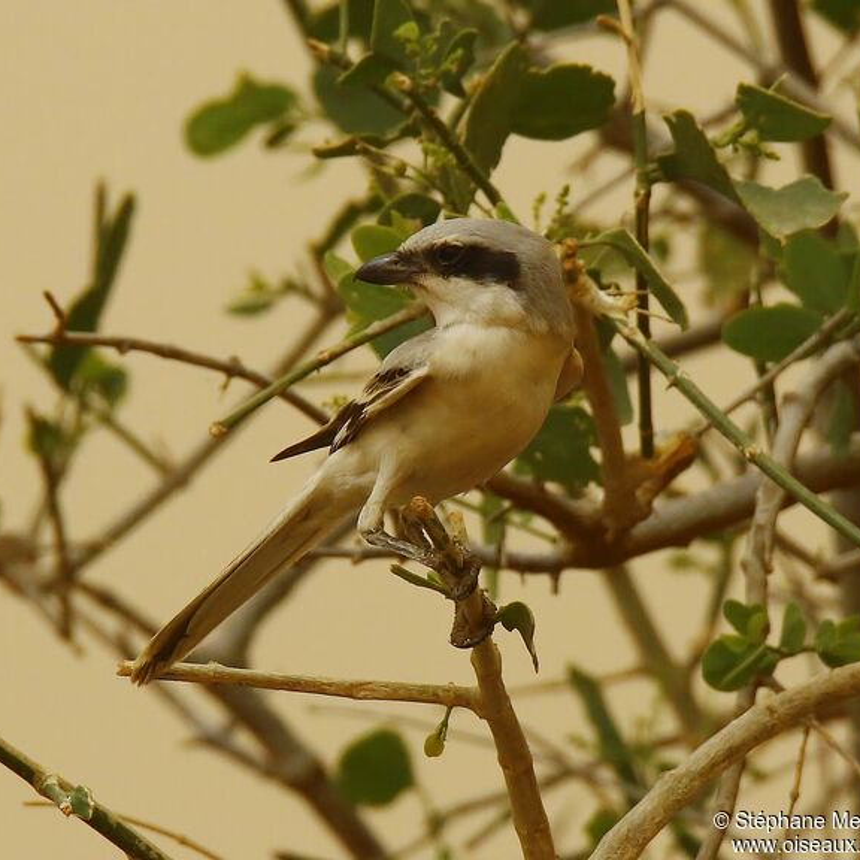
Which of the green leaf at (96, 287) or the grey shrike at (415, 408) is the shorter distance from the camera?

The grey shrike

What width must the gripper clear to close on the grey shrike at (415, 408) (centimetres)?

Approximately 8.0 cm

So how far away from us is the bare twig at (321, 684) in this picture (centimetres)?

Approximately 75.4 cm

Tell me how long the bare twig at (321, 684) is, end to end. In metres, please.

Approximately 0.106 m

